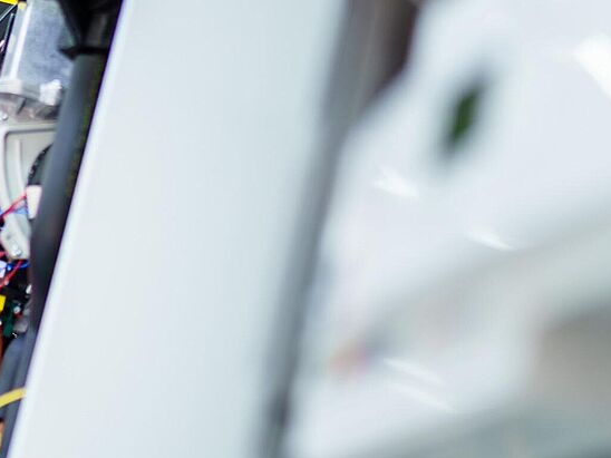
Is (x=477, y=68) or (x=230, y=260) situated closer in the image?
(x=477, y=68)

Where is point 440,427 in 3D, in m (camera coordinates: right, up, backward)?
(0.04, -0.07, -0.44)

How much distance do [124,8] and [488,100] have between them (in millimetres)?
320

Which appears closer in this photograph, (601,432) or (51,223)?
(601,432)

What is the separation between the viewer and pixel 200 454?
26.2 inches

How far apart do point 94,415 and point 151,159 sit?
0.14 m

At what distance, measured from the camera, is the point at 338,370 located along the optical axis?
0.51 m

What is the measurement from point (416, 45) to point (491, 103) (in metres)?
0.09

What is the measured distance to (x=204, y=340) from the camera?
0.68 metres

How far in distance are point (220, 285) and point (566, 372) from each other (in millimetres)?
284

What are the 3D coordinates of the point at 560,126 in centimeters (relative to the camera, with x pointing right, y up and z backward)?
(8, 3, -42)

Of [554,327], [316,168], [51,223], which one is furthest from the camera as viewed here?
[51,223]

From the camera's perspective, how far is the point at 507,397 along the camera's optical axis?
419mm

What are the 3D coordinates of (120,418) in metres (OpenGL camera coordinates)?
(-0.09, -0.10, -0.66)

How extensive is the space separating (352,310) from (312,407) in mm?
51

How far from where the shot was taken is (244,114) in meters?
0.71

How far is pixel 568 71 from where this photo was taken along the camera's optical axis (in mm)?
424

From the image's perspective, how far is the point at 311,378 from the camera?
0.54 m

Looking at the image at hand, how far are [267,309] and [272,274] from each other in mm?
21

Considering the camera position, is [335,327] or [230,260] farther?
[230,260]

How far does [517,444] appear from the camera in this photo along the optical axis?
0.45 metres

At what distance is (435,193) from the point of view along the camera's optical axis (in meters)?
0.46

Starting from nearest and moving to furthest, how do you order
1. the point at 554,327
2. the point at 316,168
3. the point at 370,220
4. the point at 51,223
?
the point at 554,327 < the point at 370,220 < the point at 316,168 < the point at 51,223
